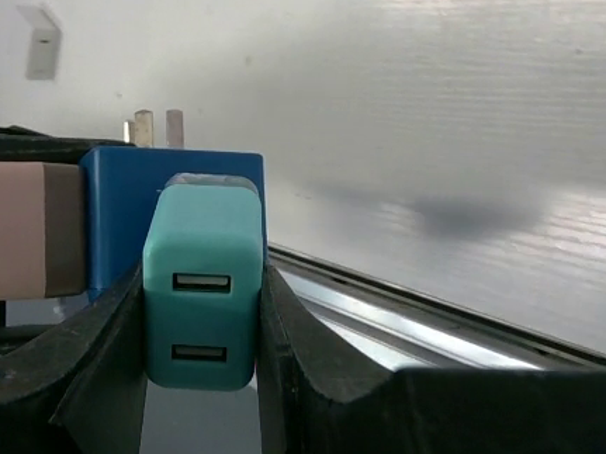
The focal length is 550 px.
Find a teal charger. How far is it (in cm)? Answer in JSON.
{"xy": [204, 239], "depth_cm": 11.9}
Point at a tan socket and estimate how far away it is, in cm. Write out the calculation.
Location: (4, 222)
Edge pixels: (5, 162), (5, 300)
Size in pixels = 300 - 162 = 138 px
Real size ≈ 4.1 cm
Depth = focal length × real size / size in pixels = 550 × 4.1 / 138 = 16.3 cm
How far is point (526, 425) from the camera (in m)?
0.03
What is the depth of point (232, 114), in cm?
35.4
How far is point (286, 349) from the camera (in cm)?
9.0
